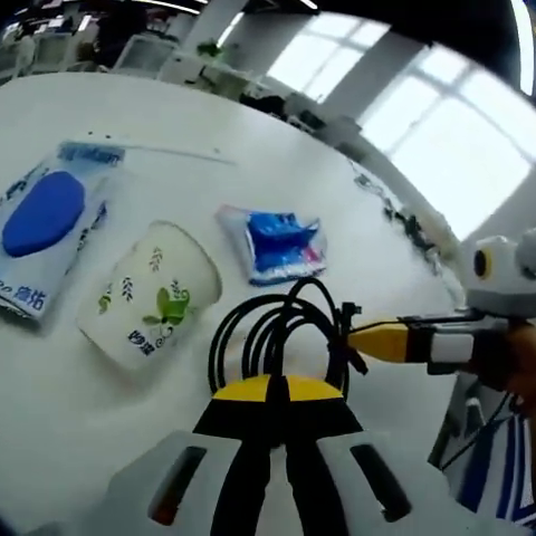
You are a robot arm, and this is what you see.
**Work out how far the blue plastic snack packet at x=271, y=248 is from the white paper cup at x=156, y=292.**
~6.8 in

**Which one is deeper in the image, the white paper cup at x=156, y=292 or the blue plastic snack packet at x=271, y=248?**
My answer is the blue plastic snack packet.

